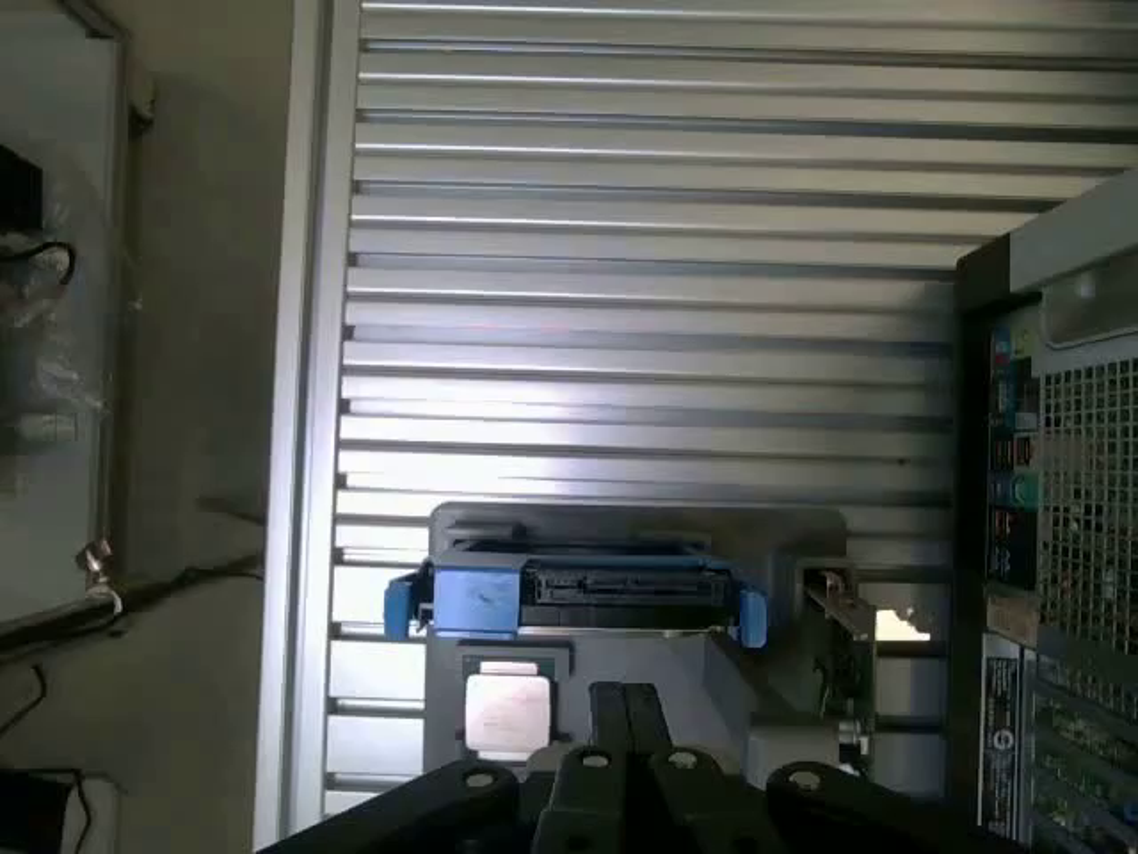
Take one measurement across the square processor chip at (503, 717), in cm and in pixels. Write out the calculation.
Real size ~ 4.2 cm
Endpoints: (464, 717), (550, 717)
Size in pixels = 550 - 464 = 86 px
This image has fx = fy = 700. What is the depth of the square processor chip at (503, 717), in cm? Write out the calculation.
Depth = focal length * real size / size in pixels = 700 * 4.2 / 86 = 34.2 cm
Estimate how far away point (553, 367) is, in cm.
37.6
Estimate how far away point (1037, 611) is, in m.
0.308
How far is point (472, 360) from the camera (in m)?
0.376
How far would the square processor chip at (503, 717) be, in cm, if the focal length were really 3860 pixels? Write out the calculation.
Depth = focal length * real size / size in pixels = 3860 * 4.2 / 86 = 188.5 cm
